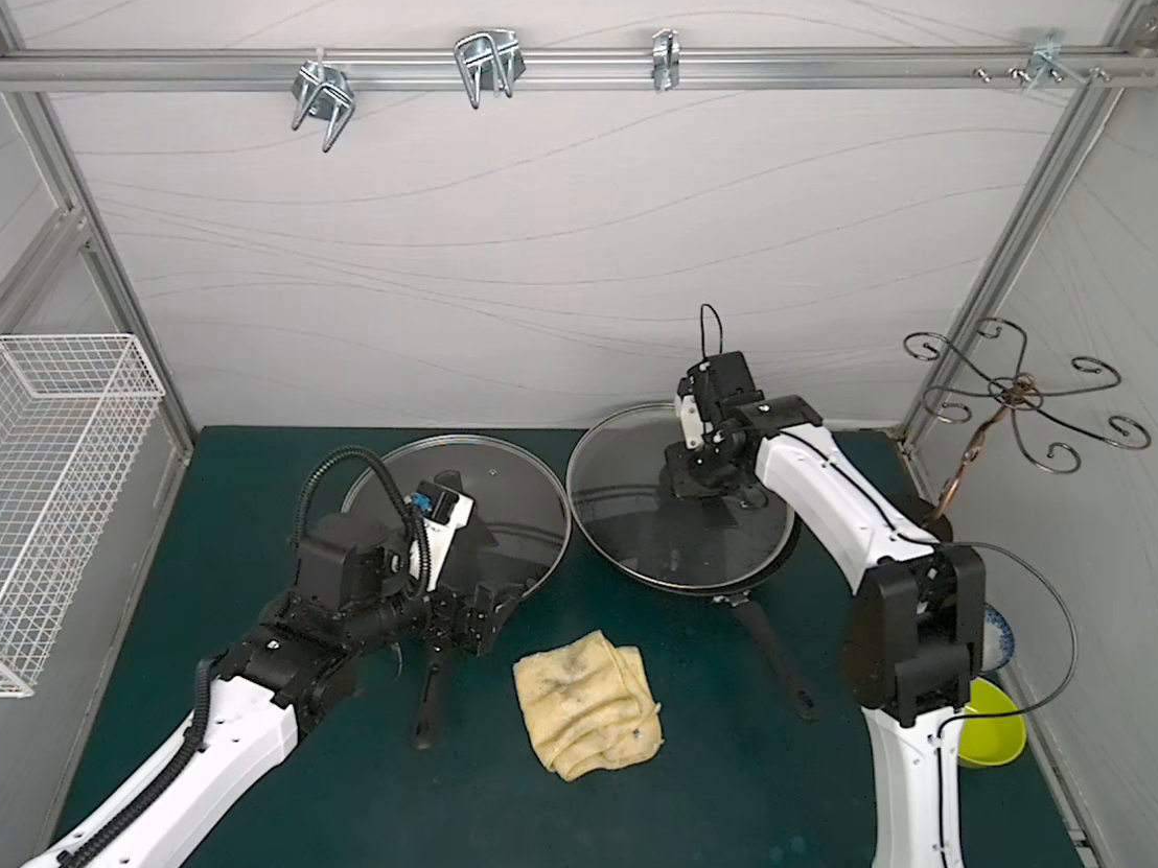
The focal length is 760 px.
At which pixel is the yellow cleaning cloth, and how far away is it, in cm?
(588, 705), 92.2 cm
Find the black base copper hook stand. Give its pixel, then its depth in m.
(1004, 388), 0.845 m
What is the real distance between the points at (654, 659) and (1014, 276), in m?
0.705
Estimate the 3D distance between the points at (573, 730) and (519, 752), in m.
0.070
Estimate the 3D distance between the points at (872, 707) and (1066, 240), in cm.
70.1
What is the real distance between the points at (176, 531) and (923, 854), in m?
1.009
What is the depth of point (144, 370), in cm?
79.6
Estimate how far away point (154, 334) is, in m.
1.107
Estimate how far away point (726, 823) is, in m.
0.858
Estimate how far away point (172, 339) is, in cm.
111.5
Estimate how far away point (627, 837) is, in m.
0.846
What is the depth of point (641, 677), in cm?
95.9
